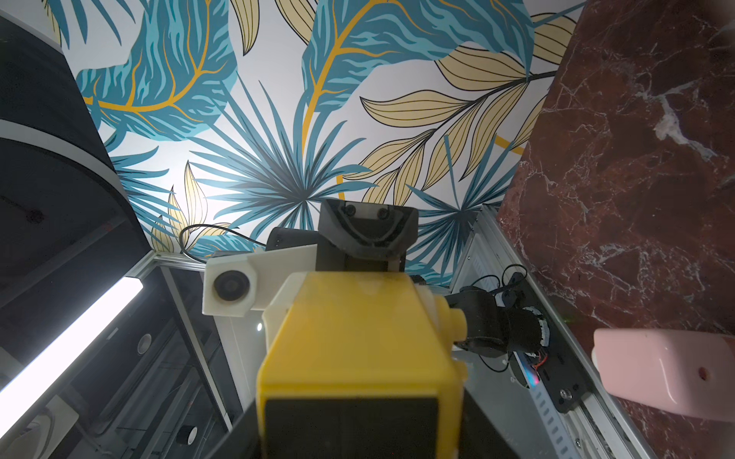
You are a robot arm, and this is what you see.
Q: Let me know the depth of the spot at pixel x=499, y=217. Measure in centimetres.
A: 57.5 centimetres.
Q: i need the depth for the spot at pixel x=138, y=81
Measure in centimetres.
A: 53.5 centimetres.
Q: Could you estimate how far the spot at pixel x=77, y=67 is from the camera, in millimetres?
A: 528 millimetres.
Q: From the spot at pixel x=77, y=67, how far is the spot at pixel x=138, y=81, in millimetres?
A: 122 millimetres.
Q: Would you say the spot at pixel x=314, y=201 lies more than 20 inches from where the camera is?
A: Yes.
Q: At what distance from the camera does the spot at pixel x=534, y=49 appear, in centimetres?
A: 47.9 centimetres.
